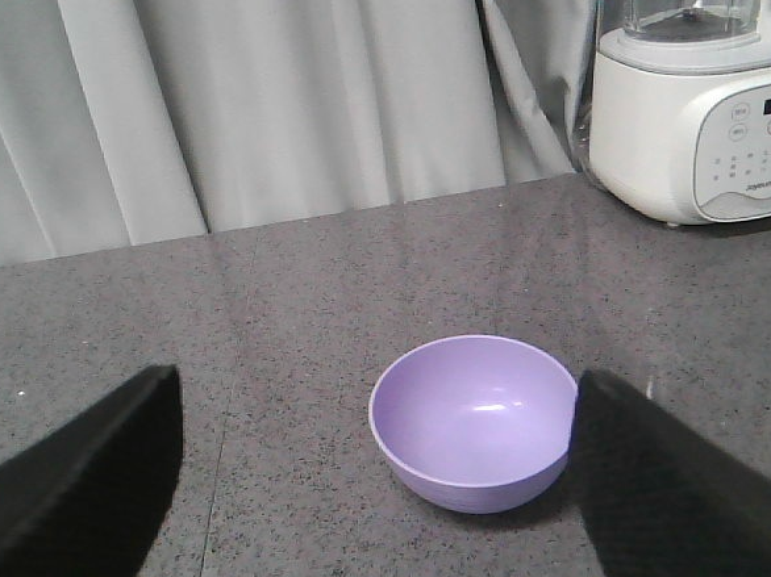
The approach-axis offset between the TCP and the bowl is 28.9 cm.
